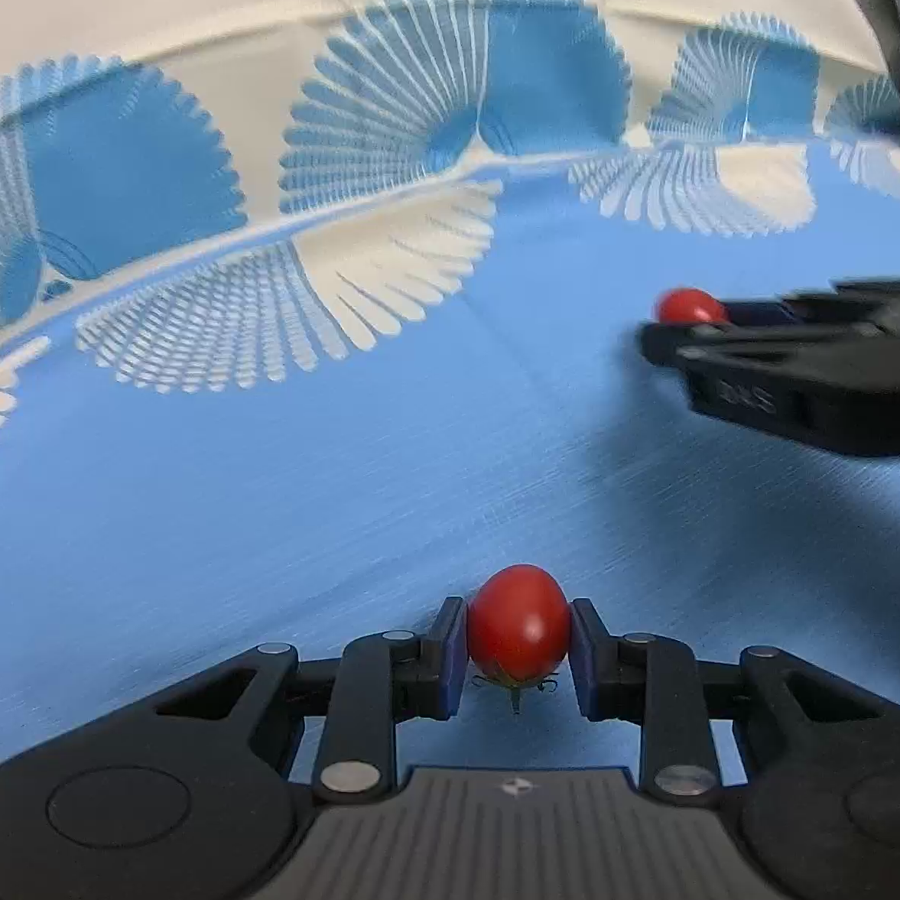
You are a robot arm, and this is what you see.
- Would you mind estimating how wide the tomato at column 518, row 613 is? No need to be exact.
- 3 centimeters or so.
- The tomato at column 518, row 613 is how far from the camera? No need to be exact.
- Approximately 14 centimeters.
